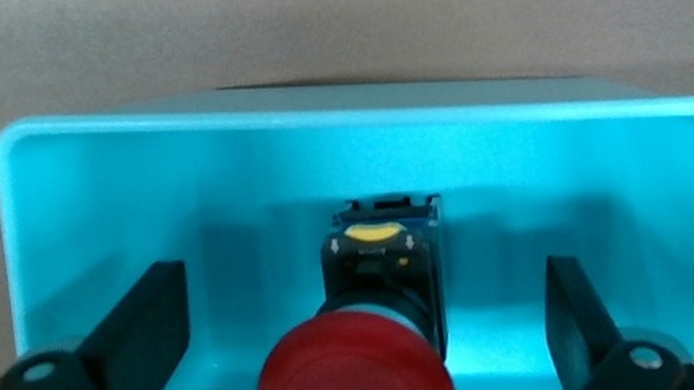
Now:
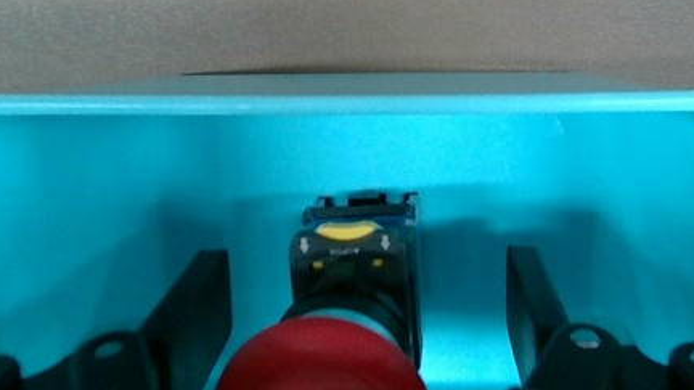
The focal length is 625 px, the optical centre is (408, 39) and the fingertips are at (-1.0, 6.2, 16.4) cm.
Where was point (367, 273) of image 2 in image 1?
[393, 271]
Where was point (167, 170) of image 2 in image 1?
[206, 180]
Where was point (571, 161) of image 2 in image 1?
[583, 163]
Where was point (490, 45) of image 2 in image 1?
[505, 54]
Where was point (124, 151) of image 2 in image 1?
[166, 163]
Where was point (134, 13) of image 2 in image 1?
[170, 33]
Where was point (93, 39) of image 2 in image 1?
[133, 58]
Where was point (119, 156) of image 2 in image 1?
[162, 167]
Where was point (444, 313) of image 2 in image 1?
[467, 306]
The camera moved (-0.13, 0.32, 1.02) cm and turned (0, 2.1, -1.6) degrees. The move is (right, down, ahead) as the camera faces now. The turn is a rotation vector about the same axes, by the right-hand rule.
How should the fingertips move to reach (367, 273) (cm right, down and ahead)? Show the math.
Same point in image 1: (393, 271)
Lens distortion: small
Corrected for the turn = (393, 271) rotated by (0, -2.1, 1.6) degrees = (364, 271)
Parallax in x = 364 - 367 = -3 px, too small to triangulate
Estimated depth: about 13.4 cm
Right of the camera = (x - centre x) * depth / focal length = (367 - 408) * 13.4 / 625 = -0.9 cm
Down from the camera = (y - centre y) * depth / focal length = (273 - 39) * 13.4 / 625 = 5.0 cm
Offset = (right, down, depth) - fingertips = (-0.9, 5.0, 13.4) - (-1.0, 6.2, 16.4) = (0.1, -1.2, -3.0) cm
Between the fingers? maybe
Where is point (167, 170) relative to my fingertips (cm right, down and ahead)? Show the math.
Same point in image 1: (206, 180)
Lens distortion: small
Corrected for the turn = (206, 180) rotated by (0, -2.1, 1.6) degrees = (176, 176)
Parallax in x = 176 - 167 = 9 px, too small to triangulate
Estimated depth: about 17.7 cm
Right of the camera = (x - centre x) * depth / focal length = (167 - 408) * 17.7 / 625 = -6.8 cm
Down from the camera = (y - centre y) * depth / focal length = (170 - 39) * 17.7 / 625 = 3.7 cm
Offset = (right, down, depth) - fingertips = (-6.8, 3.7, 17.7) - (-1.0, 6.2, 16.4) = (-5.8, -2.5, 1.3) cm
Between the fingers? no
